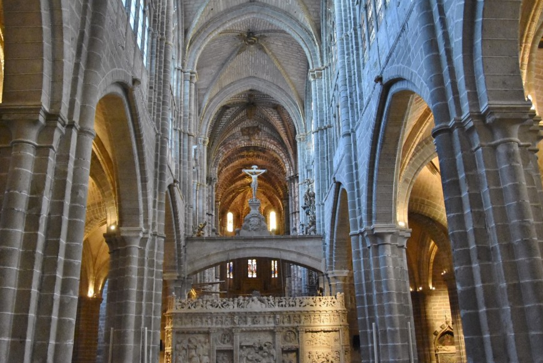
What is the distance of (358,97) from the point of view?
17.0 m

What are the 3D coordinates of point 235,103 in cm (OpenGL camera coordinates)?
(-250, 546, -3719)

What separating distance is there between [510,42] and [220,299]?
14823mm

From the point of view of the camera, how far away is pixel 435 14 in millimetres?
9632

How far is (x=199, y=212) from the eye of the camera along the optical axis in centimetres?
3216

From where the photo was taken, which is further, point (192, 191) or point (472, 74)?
point (192, 191)

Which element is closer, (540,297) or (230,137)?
(540,297)

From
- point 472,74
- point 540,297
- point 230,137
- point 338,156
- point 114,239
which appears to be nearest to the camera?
point 540,297

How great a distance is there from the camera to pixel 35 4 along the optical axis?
8.32m

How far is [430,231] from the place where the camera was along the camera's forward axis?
2625cm

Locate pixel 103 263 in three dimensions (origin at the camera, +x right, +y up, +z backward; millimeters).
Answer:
(-9408, -4582, -29388)

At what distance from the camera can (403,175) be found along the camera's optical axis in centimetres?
1764

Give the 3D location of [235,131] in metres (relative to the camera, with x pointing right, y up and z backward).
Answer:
(-2.79, 3.84, -40.86)

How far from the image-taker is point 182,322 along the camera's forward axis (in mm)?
18960

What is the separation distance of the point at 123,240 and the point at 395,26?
29.3 feet

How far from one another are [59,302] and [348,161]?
35.8ft

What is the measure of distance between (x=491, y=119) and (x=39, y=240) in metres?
6.97

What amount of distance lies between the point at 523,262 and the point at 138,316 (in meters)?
9.92

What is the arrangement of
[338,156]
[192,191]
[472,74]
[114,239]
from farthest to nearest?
[192,191] > [338,156] > [114,239] > [472,74]

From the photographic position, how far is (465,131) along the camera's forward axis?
8465 mm

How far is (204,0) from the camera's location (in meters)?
26.5

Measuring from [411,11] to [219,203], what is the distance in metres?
39.4

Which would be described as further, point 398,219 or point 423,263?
point 423,263
